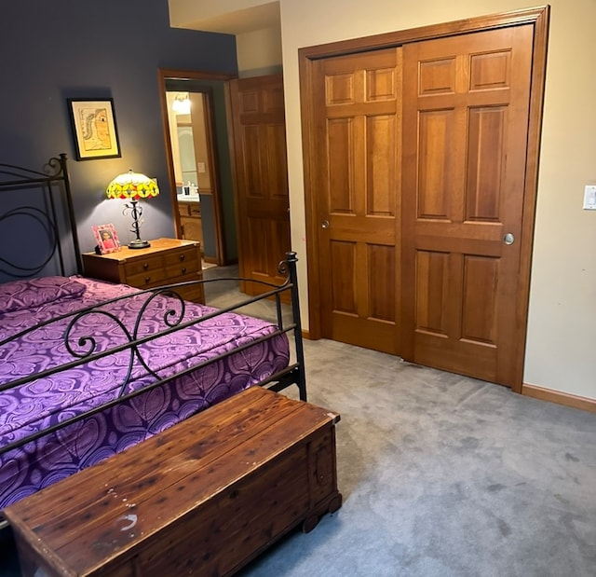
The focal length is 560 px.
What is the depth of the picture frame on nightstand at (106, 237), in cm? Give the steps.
Endpoints: (104, 224), (108, 253)
Physical size ~ 22.3 cm
Apparent size = sqrt((108 - 104)**2 + (253 - 224)**2) = 29 px
Depth = focal length * physical size / apparent size = 560 * 22.3 / 29 = 430.6 cm
